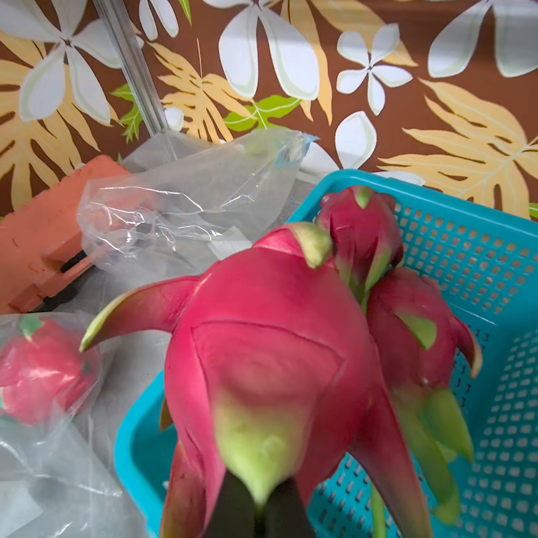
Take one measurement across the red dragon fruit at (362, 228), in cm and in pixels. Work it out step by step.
Actual size ≈ 8.7 cm
Opposite edges: (346, 188), (382, 274)
Size in the image = √((382 - 346)² + (274 - 188)²) = 93 px
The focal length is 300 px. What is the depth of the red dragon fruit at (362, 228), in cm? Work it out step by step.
Distance = focal length × actual size / size in the image = 300 × 8.7 / 93 = 28.1 cm
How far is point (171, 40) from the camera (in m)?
0.541
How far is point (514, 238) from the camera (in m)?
0.275
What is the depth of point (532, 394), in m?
0.242
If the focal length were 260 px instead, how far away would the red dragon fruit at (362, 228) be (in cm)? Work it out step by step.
Distance = focal length × actual size / size in the image = 260 × 8.7 / 93 = 24.3 cm
